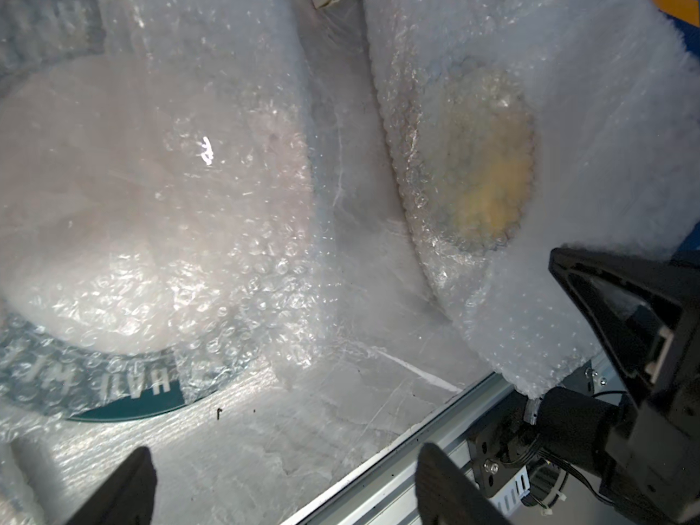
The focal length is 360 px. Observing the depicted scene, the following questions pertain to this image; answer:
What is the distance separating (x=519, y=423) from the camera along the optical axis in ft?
1.315

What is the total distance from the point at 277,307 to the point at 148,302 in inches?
2.60

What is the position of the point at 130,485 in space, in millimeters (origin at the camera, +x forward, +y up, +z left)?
(71, -44, 46)

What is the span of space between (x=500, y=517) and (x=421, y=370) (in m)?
0.250

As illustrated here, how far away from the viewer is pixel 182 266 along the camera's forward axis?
0.170 metres

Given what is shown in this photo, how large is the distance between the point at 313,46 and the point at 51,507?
29.8cm

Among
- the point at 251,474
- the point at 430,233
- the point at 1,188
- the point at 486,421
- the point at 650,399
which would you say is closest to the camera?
the point at 1,188

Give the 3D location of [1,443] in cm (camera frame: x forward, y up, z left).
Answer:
(13.6, -7.4, 15.1)

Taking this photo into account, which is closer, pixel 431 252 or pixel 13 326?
pixel 13 326

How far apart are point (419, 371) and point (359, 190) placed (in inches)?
5.99

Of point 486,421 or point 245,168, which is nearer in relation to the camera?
point 245,168

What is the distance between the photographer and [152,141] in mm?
156

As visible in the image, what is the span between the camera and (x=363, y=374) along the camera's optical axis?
0.286m

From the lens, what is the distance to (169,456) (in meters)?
0.203

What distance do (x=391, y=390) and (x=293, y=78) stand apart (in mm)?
229

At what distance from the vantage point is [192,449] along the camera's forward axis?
0.691ft

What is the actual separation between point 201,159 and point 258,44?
0.060 meters

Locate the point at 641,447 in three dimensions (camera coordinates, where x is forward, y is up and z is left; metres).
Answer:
(0.165, -0.068, -0.111)

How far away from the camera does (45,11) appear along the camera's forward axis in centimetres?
13.5

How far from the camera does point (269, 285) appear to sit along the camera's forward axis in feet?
0.631

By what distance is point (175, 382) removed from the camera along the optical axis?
18.1 centimetres

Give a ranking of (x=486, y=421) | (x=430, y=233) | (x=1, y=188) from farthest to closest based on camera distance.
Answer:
(x=486, y=421) > (x=430, y=233) > (x=1, y=188)

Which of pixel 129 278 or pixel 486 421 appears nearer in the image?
pixel 129 278
